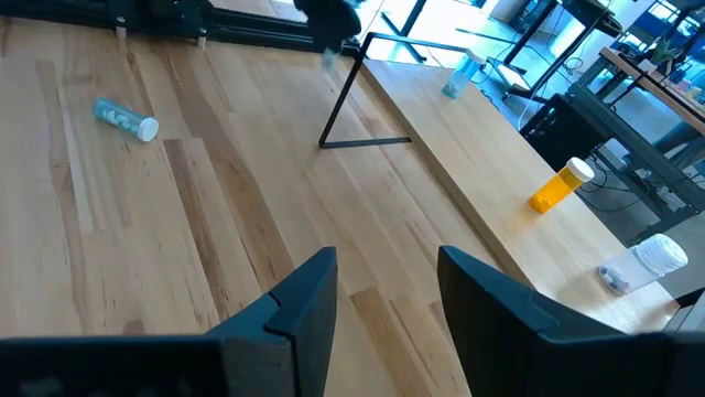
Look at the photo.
Prompt: Counting objects from the left edge of the photo, would the light blue bottle at <140, 125> be counted before the orange bottle at <576, 174>?
Response: Yes

Prompt: For the light blue bottle at <140, 125> to have a smaller x coordinate than the orange bottle at <576, 174>, which way must the x-axis increase across the image: right or left?
Response: Right

